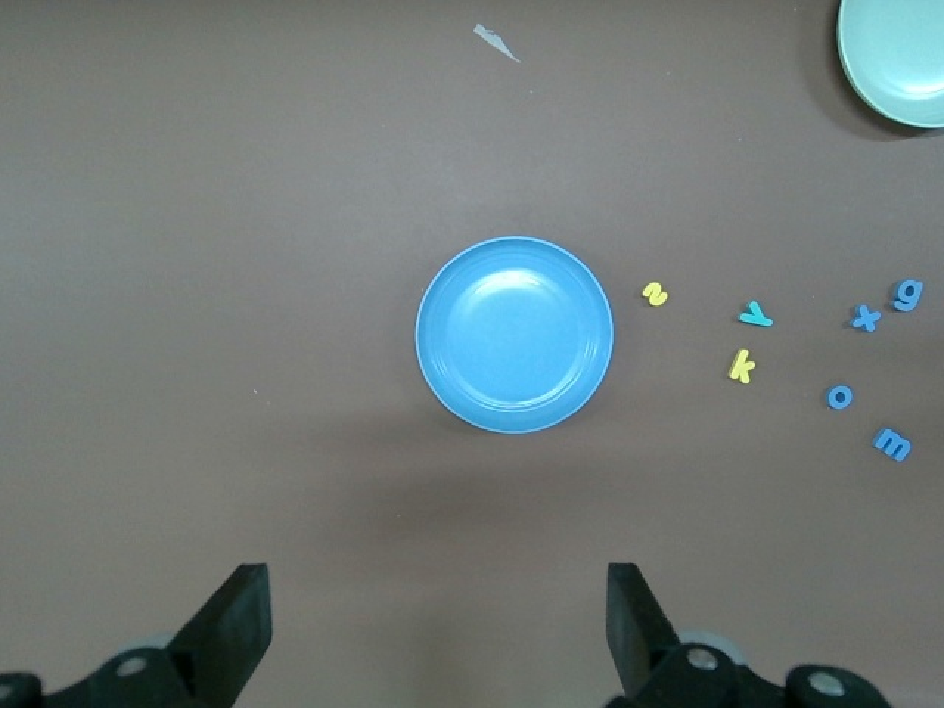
Align with the blue plate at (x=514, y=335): left or right?
Right
Compute the up-down displacement of the blue plate from the gripper's pointing axis in the gripper's frame. Report lengths in millimeters.
Up: 50 mm
how far do I still have to push forward to be even with the blue plate
Report lengths in millimeters.
About 427 mm
